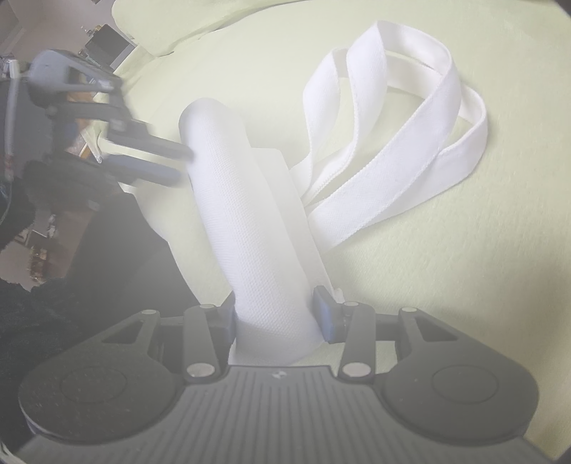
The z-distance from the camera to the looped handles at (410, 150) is 5.8 in.
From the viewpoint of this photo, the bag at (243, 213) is 5.5 in away.
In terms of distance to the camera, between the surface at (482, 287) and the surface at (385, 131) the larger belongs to the surface at (385, 131).
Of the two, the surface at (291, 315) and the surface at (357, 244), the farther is the surface at (357, 244).
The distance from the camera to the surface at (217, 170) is 6.2 in.
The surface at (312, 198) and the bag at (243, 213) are 3.0 in apart.
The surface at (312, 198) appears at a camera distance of 7.9 in.
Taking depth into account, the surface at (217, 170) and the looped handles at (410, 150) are 4.7 in apart.
